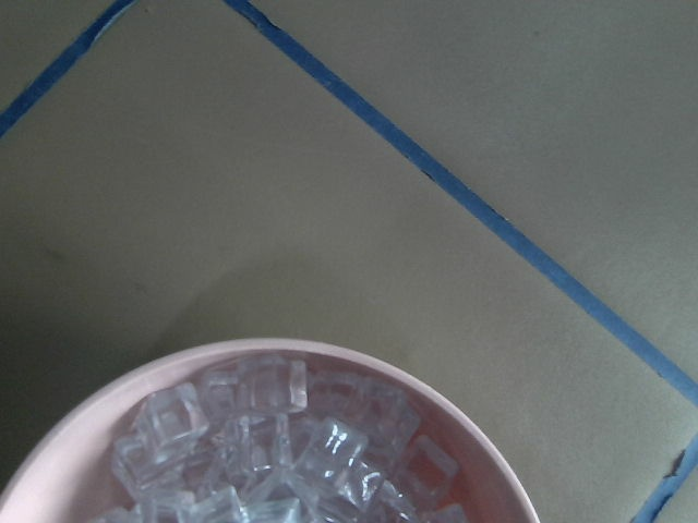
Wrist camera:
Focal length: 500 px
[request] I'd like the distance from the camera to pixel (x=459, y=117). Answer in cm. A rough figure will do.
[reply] 29 centimetres
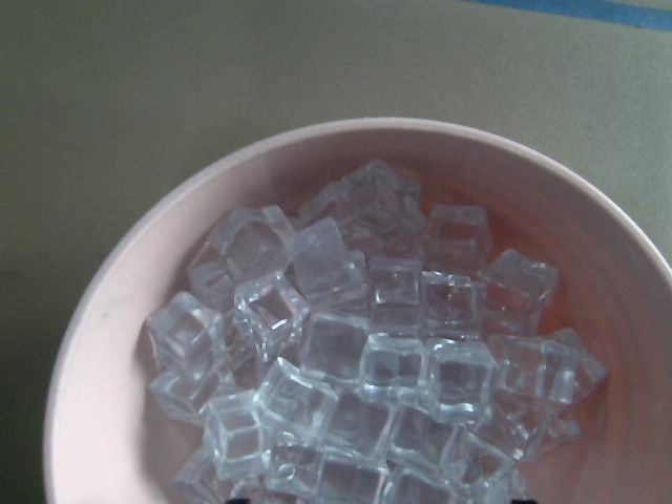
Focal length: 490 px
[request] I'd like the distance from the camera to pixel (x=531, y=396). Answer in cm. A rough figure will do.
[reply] 18 centimetres
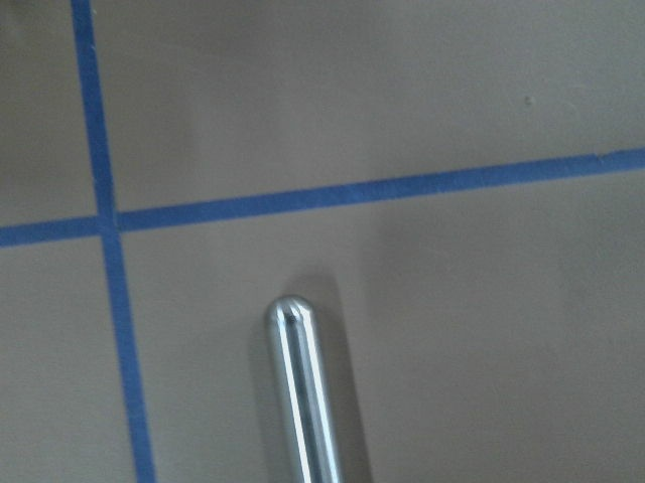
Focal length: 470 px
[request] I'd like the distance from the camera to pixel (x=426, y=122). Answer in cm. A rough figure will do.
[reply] 22 centimetres
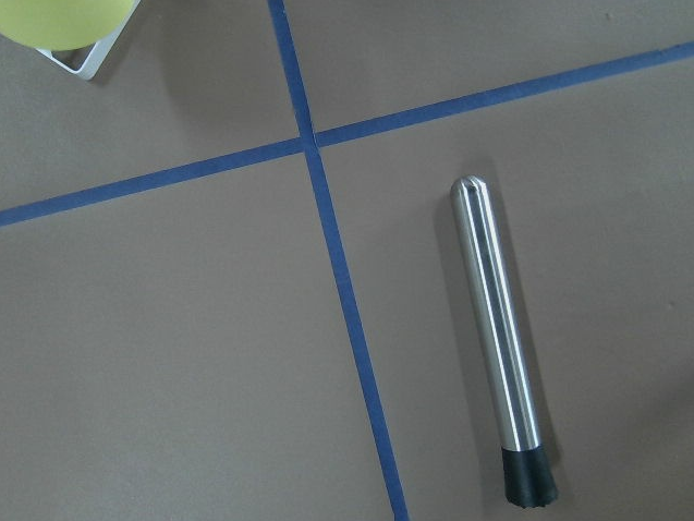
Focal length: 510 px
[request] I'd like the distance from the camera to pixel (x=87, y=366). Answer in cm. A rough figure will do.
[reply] 33 centimetres
